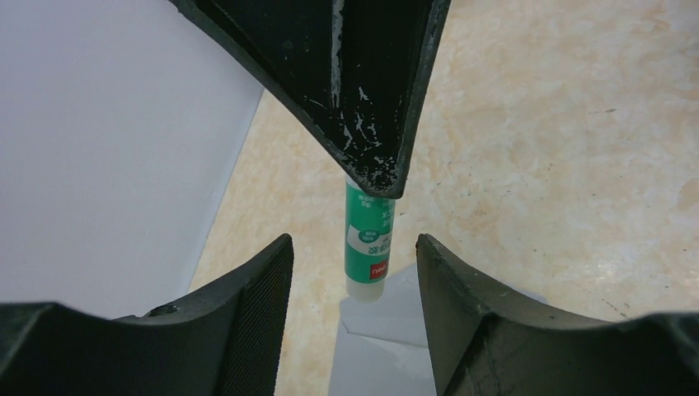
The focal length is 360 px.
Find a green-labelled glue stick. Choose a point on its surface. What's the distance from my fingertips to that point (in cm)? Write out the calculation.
Where the fingertips would meet: at (355, 244), depth: about 14.9 cm
Green-labelled glue stick: at (368, 209), depth: about 12.9 cm
Forward = object depth - fingertip depth = 12.9 - 14.9 = -2.0 cm
Right of the fingertips: about 0.5 cm
Down from the fingertips: about -1.5 cm
Straight-line distance = sqrt(forward^2 + right^2 + down^2) = sqrt((-2.0)^2 + 0.5^2 + (-1.5)^2) = 2.5 cm
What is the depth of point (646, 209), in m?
0.293
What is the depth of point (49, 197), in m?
0.502
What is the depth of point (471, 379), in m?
0.079
